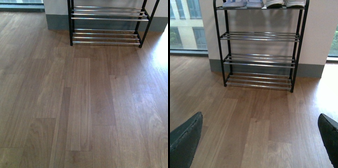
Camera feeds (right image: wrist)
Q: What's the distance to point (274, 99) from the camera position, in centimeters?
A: About 94.5 centimeters from the camera.
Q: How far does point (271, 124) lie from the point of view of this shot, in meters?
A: Around 0.754 meters.
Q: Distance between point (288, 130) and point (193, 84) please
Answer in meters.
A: 0.787 meters or so.
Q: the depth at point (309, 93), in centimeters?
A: Approximately 101.5 centimeters.
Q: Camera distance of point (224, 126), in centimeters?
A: Approximately 73.8 centimeters.
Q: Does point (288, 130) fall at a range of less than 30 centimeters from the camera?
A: no
